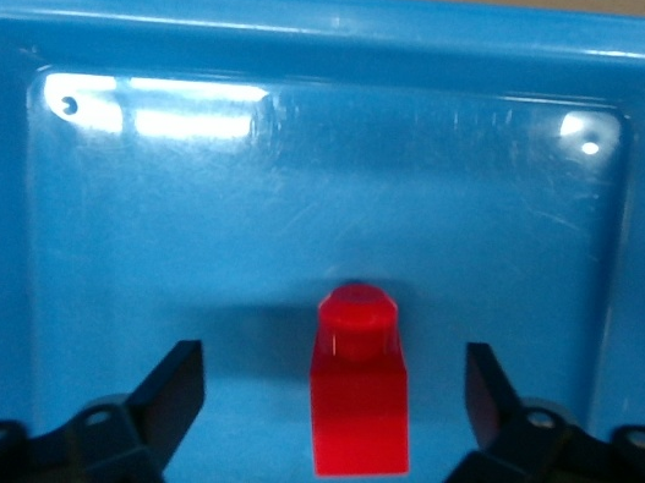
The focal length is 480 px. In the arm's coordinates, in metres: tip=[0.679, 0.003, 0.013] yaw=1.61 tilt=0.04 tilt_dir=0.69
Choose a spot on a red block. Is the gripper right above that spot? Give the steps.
Red block: pixel (361, 401)
Spot straight below the gripper: (333, 374)
Gap right in the picture ≈ 0.009 m
Gap up in the picture ≈ 0.001 m
Picture right, in the arm's axes = (cos(yaw), sin(yaw)) = (cos(1.61), sin(1.61)) = (-0.039, 0.999)
Picture up, in the arm's axes = (-sin(yaw), cos(yaw)) = (-0.999, -0.039)
Move = gap right · picture right + gap up · picture up = 0.009 · (-0.039, 0.999) + 0.001 · (-0.999, -0.039) = (-0.001, 0.009) m
Target = tip + move = (0.679, 0.003) + (-0.001, 0.009) = (0.678, 0.012) m
Length of the move = √((-0.001)² + 0.009²) = 0.009 m
Lined up (within 0.02 m)? 0.009 < 0.02, so yes
